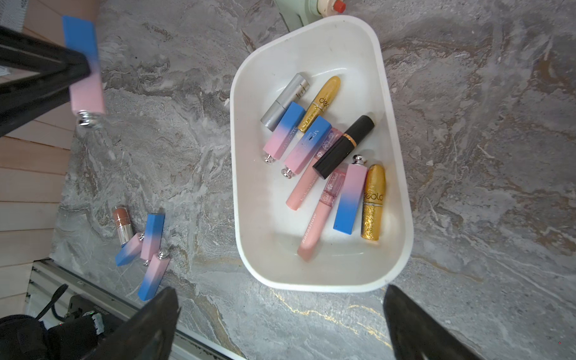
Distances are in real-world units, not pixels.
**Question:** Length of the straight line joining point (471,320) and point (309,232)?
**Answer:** 0.164m

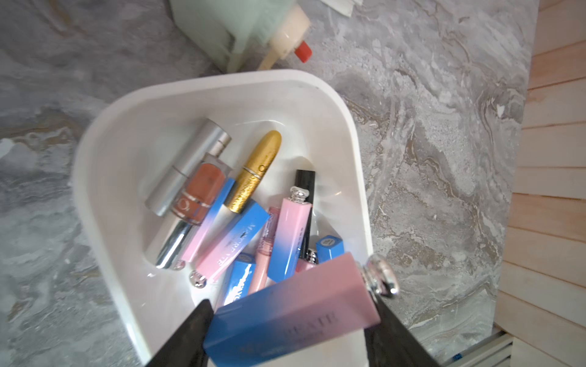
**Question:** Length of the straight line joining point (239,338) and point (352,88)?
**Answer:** 0.219m

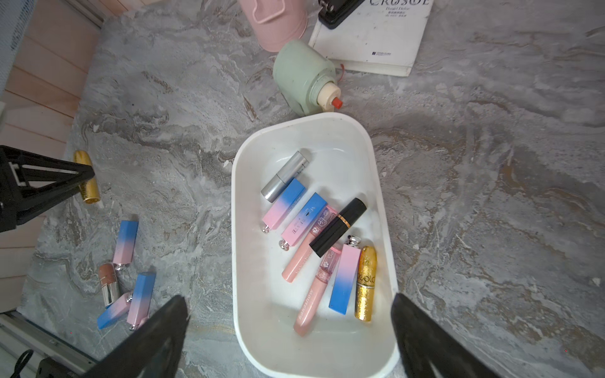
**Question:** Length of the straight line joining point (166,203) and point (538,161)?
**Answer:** 0.512m

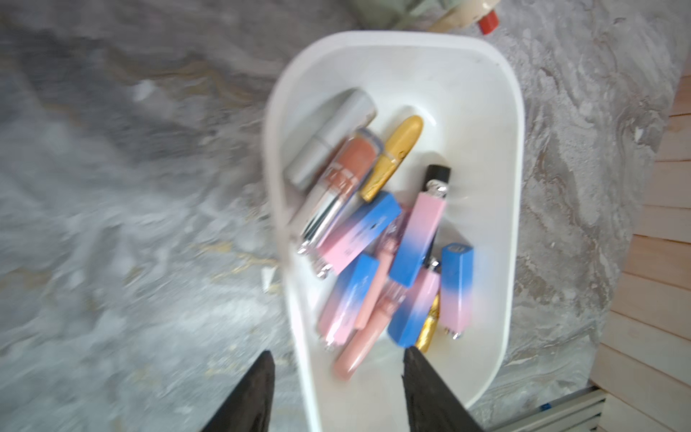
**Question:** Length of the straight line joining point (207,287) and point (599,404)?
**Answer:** 0.703m

